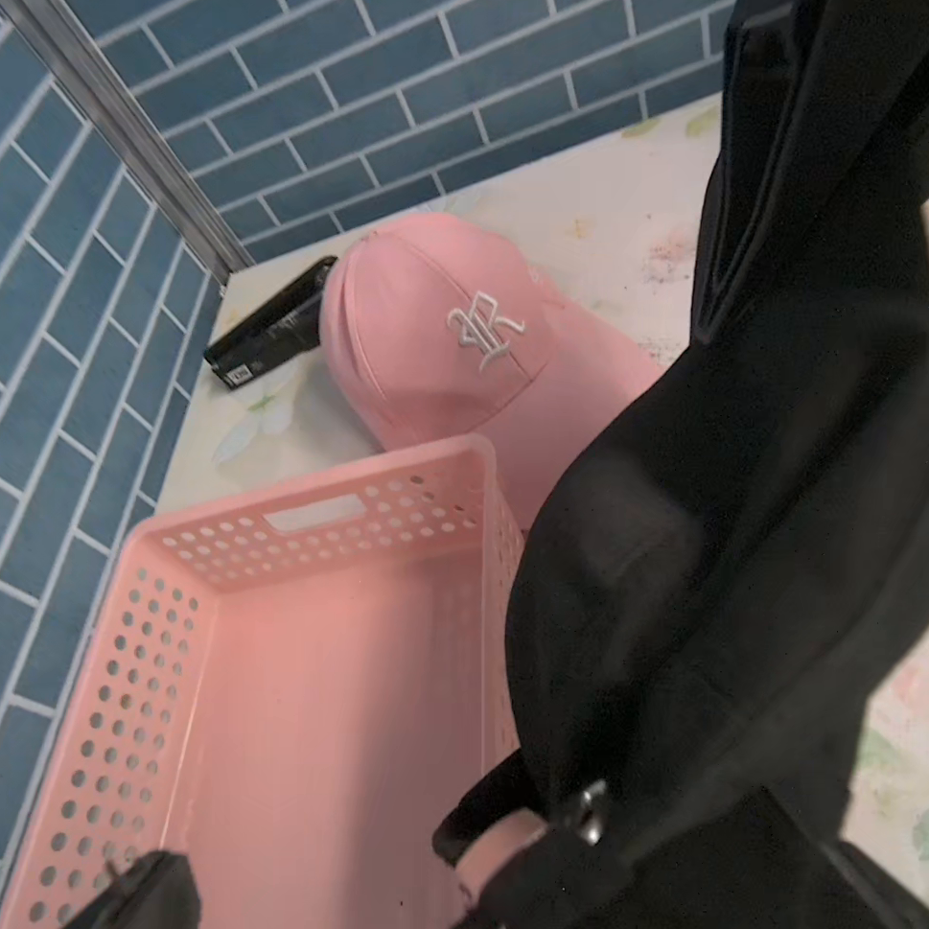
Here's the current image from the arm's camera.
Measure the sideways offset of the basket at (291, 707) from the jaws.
Approximately 12.9 cm to the left.
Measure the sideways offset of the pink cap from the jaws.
Approximately 2.6 cm to the left.
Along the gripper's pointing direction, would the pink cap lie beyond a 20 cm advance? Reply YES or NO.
YES.
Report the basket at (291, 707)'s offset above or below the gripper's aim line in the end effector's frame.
You'd move 20.8 cm down.
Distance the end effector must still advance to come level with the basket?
About 24.3 cm along the axis.
